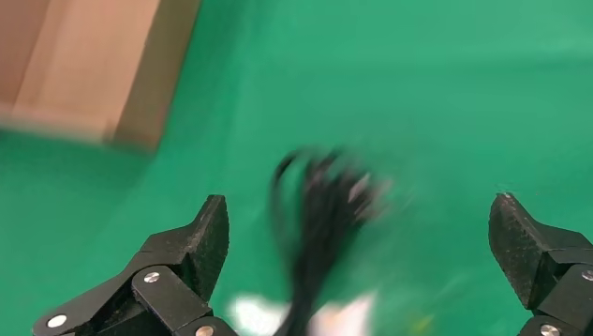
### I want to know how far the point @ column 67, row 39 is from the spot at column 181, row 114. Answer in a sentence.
I get 17.2 cm.

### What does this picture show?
It shows my two black gripper fingers over a green surface, with a blurry dark bundle that looks like cable between them and a brown cardboard box in the top left corner.

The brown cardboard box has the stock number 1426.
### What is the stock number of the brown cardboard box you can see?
Its stock number is 1426.

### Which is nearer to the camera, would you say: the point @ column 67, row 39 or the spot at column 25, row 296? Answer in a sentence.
That's the spot at column 25, row 296.

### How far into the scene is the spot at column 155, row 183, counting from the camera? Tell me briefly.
41.6 cm, roughly.

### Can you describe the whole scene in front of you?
I'm looking at a bright green surface, with part of an open brown cardboard box in the top left. A blurry black bundle, possibly cables, lies near the middle, with a whitish patch below it. My two black gripper fingers come in from the lower left and lower right.

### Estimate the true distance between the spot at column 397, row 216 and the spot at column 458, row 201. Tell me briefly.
Approximately 5.2 cm.

